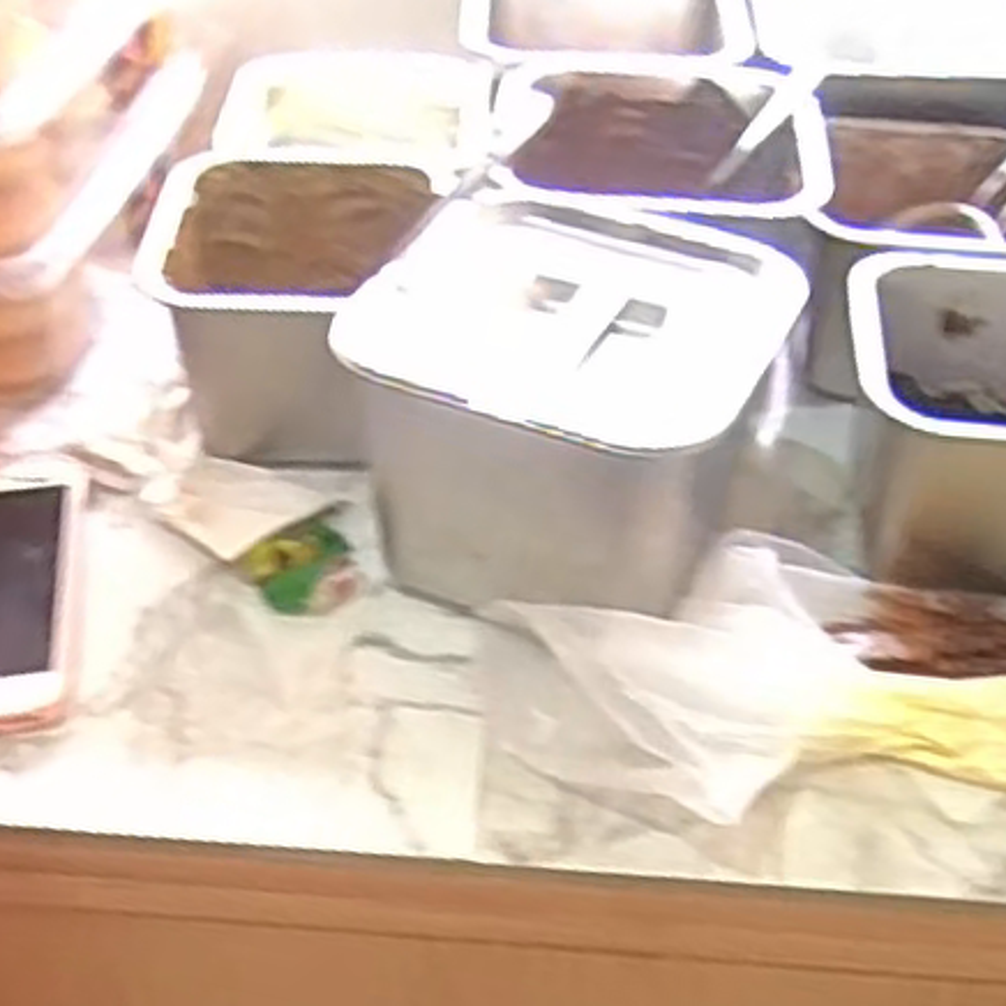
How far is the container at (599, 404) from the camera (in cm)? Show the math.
Edges: (328, 330), (794, 327)
Real span: about 17.6 cm
Span in the image = sqrt((794 - 328)^2 + (330 - 327)^2) = 466 px
Focal length: about 1360 px
Depth = focal length * real span / span in the image = 1360 * 17.6 / 466 = 51.4 cm
